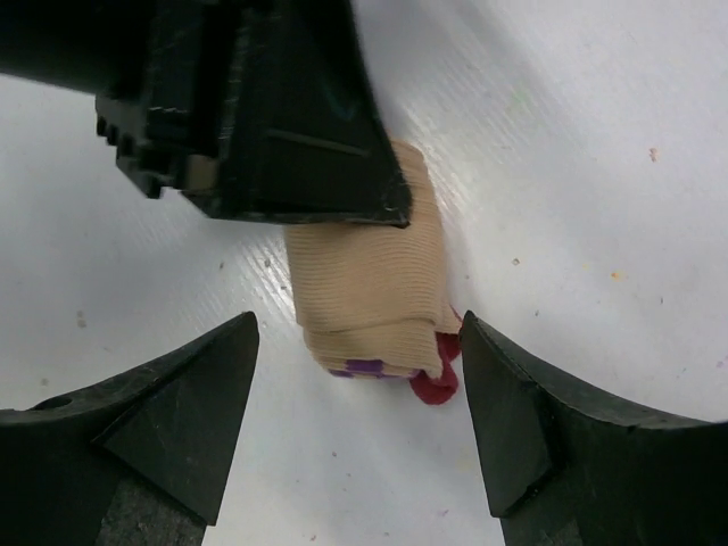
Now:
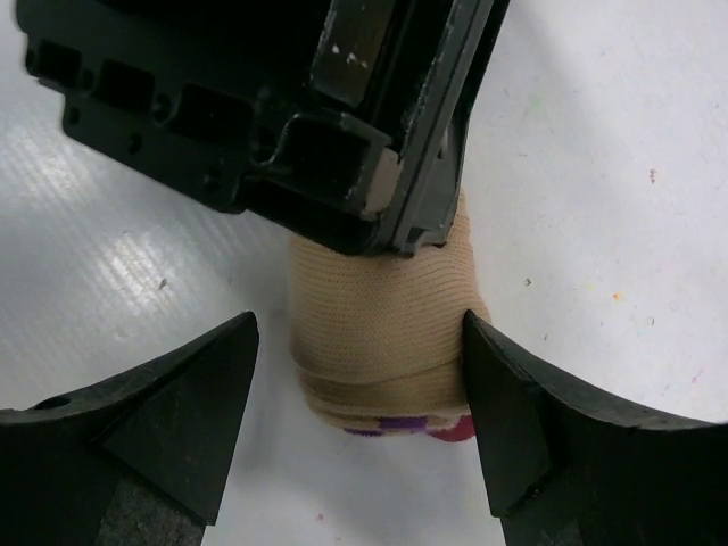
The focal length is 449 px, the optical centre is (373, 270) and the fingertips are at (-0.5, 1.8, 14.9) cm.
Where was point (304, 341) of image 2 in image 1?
[296, 302]
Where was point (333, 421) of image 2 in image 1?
[324, 365]
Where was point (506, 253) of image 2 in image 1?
[494, 236]
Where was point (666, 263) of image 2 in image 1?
[673, 241]
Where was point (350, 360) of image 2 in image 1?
[325, 312]
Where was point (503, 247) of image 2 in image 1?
[490, 231]
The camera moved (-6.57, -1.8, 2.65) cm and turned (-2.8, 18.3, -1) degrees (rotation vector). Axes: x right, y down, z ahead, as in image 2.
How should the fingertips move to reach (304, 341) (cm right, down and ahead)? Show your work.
Same point in image 1: (296, 302)
Lens distortion: small
With the camera's turn undone = (296, 302) rotated by (2.8, -18.3, 1) degrees = (134, 279)
Shift in x = 134 - 304 = -170 px
Pixels from centre = 134 - 373 = -239 px
Depth = (focal length * move right - pixels from centre * move ahead) / shift = (449 * (-6.57) - (-239) * 2.65) / (-170) = (-2949.93 - (-633.35)) / (-170) = -2316.58 / (-170) = 13.6 cm
Right of the camera = (x - centre x) * depth / focal length = (304 - 373) * 13.6 / 449 = -2.1 cm
Down from the camera = (y - centre y) * depth / focal length = (341 - 270) * 13.6 / 449 = 2.2 cm
From the fingertips = (right, down, depth) - fingertips = (-2.1, 2.2, 13.6) - (-0.5, 1.8, 14.9) = (-1.6, 0.4, -1.3) cm
Is that point where the fingertips would close? yes
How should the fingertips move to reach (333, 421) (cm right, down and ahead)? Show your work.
Same point in image 1: (324, 365)
Lens distortion: small
With the camera's turn undone = (324, 365) rotated by (2.8, -18.3, 1) degrees = (168, 348)
Shift in x = 168 - 333 = -165 px
Pixels from centre = 168 - 373 = -205 px
Depth = (focal length * move right - pixels from centre * move ahead) / shift = (449 * (-6.57) - (-205) * 2.65) / (-165) = (-2949.93 - (-543.25)) / (-165) = -2406.68 / (-165) = 14.6 cm
Right of the camera = (x - centre x) * depth / focal length = (333 - 373) * 14.6 / 449 = -1.3 cm
Down from the camera = (y - centre y) * depth / focal length = (421 - 270) * 14.6 / 449 = 4.9 cm
From the fingertips = (right, down, depth) - fingertips = (-1.3, 4.9, 14.6) - (-0.5, 1.8, 14.9) = (-0.8, 3.1, -0.3) cm
Is that point where the fingertips would close? maybe
